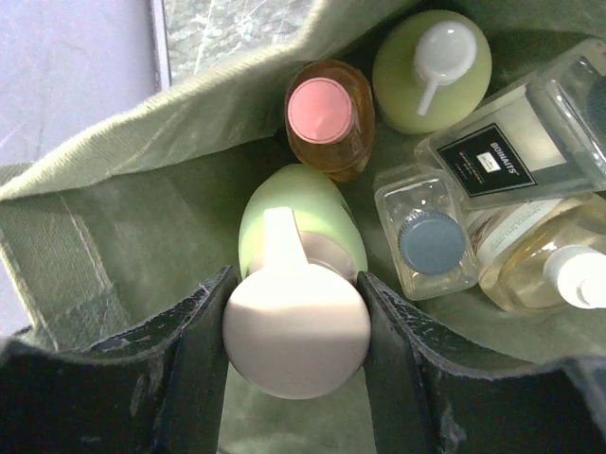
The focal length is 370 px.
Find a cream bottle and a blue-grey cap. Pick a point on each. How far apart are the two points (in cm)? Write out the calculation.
Cream bottle: pixel (297, 331), depth ≈ 11.2 cm
Blue-grey cap: pixel (431, 241), depth ≈ 19.9 cm
Offset across the image ≈ 7.5 cm
Depth offset = 19.9 - 11.2 = 8.7 cm
Distance = √(offset across the image² + depth offset²) = √(7.5² + 8.7²) = 11.5 cm
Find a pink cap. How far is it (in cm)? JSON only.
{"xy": [327, 113], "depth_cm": 17.5}
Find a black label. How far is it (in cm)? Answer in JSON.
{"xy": [511, 151], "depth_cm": 24.0}
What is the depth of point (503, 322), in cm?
27.3
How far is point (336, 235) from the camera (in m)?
0.156
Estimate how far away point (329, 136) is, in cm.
17.9
